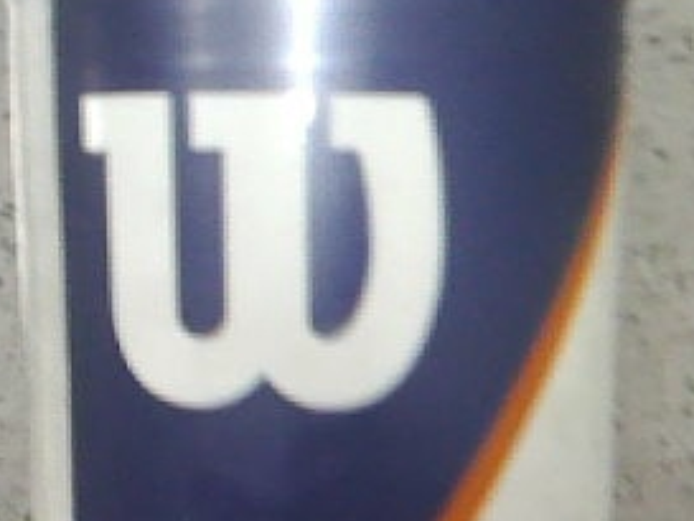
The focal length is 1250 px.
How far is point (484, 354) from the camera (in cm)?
12.4
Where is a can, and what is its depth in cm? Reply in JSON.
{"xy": [321, 36], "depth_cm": 11.4}
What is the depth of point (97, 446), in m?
0.129
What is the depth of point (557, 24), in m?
0.123
